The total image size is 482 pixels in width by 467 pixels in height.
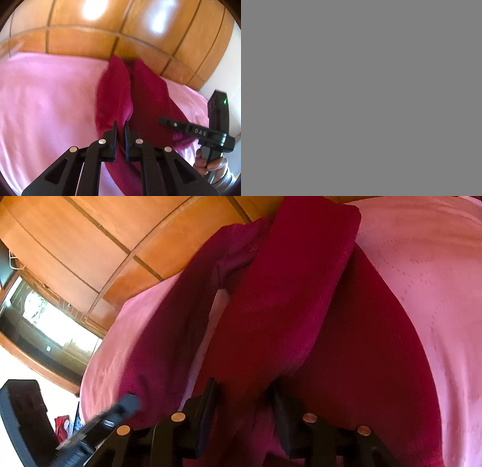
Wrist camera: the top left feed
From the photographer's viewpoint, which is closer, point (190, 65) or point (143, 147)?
point (143, 147)

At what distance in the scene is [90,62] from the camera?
1.386ft

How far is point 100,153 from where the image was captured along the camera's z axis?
7.2 cm

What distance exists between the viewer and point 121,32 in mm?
384

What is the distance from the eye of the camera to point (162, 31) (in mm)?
382

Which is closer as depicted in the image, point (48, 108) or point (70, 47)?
point (48, 108)

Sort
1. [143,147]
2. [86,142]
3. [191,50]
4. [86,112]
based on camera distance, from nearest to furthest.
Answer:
[143,147]
[86,142]
[86,112]
[191,50]

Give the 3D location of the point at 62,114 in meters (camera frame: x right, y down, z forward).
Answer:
(-0.148, 0.036, 0.204)

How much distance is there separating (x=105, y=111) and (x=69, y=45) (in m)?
0.44

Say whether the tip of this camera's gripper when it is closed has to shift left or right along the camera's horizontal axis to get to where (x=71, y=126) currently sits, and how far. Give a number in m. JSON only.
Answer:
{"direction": "left", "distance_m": 0.117}

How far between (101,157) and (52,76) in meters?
0.34

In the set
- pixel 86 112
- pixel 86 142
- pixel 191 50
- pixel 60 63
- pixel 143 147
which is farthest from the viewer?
pixel 191 50

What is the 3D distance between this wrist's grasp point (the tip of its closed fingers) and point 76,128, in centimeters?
12.7

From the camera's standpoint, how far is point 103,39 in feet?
1.32

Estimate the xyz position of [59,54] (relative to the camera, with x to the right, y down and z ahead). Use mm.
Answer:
(-355, -261, 406)

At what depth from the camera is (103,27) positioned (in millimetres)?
353

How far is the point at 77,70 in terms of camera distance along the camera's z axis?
346mm

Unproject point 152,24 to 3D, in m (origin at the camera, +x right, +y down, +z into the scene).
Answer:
(0.169, -0.403, 0.355)

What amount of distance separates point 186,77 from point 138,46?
569 millimetres

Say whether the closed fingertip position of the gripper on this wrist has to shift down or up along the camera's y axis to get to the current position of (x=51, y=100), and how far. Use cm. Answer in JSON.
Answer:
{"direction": "up", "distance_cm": 3.5}

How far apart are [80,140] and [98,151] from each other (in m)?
0.14

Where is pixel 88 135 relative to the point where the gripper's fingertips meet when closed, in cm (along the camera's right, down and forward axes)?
(-7.3, 4.8, 6.5)

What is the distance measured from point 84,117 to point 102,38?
0.40m

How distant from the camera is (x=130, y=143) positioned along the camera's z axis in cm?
8.5

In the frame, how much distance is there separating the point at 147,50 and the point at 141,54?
0.158 ft

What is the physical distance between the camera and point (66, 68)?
1.078 ft
